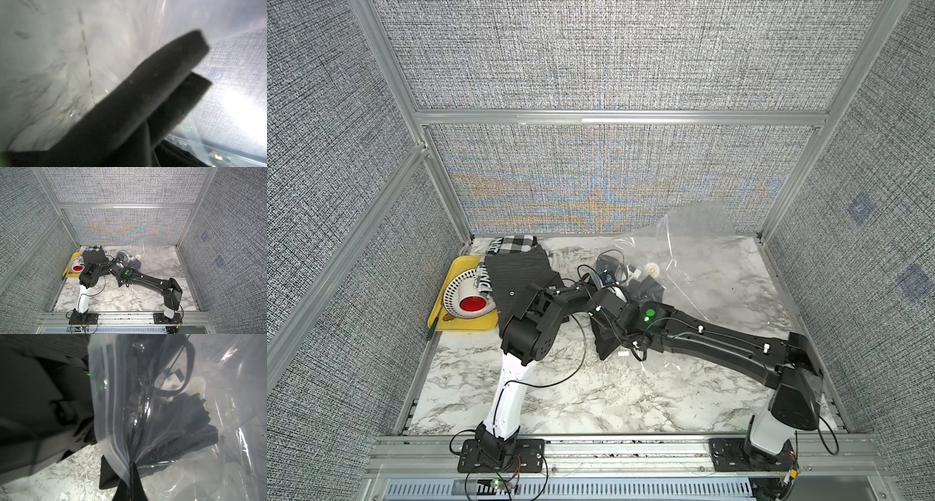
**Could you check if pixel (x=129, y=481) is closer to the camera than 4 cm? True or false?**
False.

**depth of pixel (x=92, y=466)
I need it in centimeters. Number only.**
25

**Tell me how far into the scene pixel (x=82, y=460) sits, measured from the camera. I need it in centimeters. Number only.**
25

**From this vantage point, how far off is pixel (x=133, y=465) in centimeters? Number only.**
9

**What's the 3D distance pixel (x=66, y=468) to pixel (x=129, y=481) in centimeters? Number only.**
26

